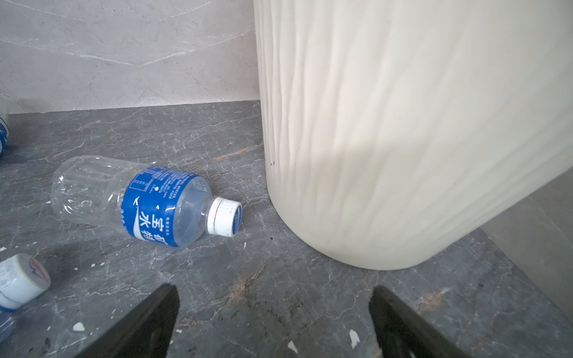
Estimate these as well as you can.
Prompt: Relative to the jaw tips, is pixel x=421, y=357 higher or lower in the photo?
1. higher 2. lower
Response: 2. lower

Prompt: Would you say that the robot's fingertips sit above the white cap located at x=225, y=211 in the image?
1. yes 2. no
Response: 2. no

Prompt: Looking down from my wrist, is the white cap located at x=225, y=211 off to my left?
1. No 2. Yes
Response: 2. Yes

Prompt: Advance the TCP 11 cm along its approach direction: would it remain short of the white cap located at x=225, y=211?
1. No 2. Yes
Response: 1. No

